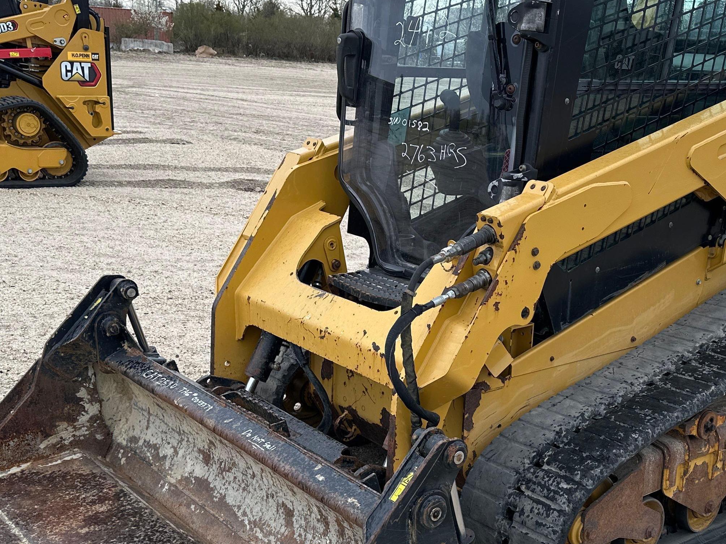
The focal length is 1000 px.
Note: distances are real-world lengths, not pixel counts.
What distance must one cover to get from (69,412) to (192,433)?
730mm

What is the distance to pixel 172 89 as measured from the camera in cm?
2394

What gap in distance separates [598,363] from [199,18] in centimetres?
3812

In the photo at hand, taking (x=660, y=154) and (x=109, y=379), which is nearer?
(x=660, y=154)

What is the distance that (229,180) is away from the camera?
1229cm

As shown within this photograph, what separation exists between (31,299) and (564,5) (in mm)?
4950

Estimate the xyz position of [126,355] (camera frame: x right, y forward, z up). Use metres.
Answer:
(-0.94, 4.10, -0.34)

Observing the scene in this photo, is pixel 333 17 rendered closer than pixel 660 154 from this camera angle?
No

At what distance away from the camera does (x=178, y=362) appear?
572cm

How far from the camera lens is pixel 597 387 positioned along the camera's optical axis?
3406mm

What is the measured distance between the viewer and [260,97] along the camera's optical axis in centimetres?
2321

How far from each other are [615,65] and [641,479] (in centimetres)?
141

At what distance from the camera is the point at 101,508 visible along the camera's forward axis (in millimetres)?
3767

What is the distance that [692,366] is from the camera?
3.45m

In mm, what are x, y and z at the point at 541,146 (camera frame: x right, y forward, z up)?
(580, 3223, 407)

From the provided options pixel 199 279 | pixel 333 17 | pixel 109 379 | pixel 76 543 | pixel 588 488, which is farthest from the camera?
pixel 333 17

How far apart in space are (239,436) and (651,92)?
186 centimetres

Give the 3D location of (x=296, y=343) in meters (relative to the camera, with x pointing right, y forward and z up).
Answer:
(-0.24, 3.68, -0.26)

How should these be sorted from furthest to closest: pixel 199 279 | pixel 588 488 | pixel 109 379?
pixel 199 279, pixel 109 379, pixel 588 488

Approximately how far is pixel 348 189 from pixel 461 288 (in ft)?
4.29

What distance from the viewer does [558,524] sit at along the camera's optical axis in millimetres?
2919

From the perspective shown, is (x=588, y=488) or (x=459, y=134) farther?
(x=459, y=134)

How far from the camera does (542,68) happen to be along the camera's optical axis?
318 centimetres
